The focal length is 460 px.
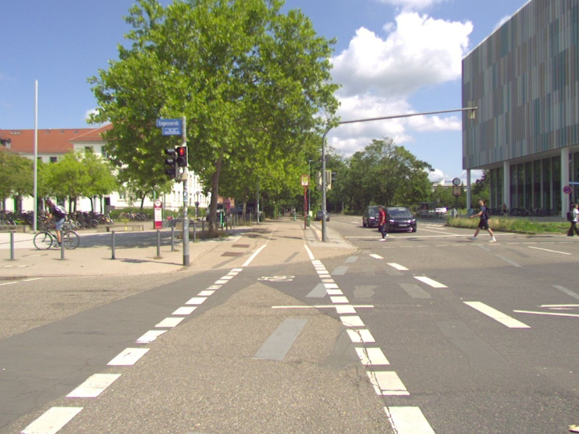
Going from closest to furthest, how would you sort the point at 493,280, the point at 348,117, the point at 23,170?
1. the point at 493,280
2. the point at 348,117
3. the point at 23,170

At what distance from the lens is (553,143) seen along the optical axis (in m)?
55.1

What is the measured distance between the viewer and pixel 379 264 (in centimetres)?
1141

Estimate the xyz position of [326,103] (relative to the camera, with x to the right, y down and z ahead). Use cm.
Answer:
(161, -479, 1970)

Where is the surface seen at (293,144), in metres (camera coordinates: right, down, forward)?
(0.23, -3.97, 25.53)

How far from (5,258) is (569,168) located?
5850 cm

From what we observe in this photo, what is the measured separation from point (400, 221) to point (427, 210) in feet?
160

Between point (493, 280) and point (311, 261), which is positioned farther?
point (311, 261)

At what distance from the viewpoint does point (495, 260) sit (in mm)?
11701

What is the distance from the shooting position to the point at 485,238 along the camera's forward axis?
66.2 ft

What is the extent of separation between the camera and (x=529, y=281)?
838 centimetres

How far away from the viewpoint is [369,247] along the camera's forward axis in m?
17.3

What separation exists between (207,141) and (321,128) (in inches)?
295

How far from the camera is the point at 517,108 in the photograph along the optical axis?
208 feet

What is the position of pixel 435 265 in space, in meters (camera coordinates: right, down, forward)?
(3.41, 1.11, 10.83)

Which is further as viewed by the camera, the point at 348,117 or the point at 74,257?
the point at 348,117

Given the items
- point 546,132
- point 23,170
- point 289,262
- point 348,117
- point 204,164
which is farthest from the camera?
point 546,132

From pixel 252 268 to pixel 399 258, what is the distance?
434 centimetres

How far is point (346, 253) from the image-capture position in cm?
1478

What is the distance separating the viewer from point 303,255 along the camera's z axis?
14.4 m

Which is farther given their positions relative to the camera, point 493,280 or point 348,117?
point 348,117

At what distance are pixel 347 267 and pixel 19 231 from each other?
27094 mm

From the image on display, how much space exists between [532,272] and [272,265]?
5692 millimetres
